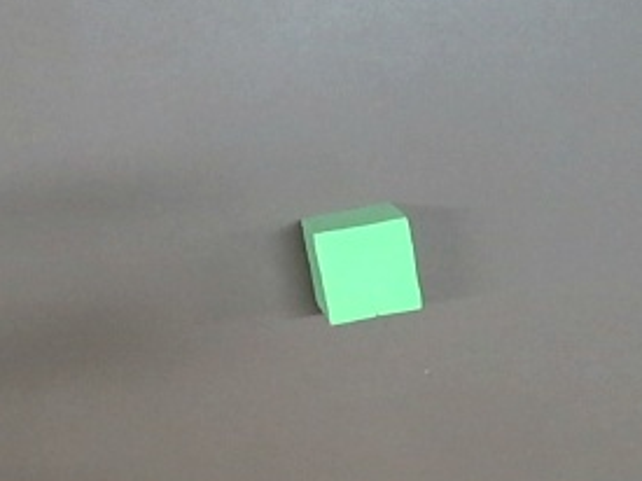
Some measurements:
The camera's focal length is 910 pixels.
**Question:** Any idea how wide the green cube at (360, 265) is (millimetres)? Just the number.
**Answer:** 67

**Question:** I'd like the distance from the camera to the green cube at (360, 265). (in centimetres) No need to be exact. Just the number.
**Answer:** 56

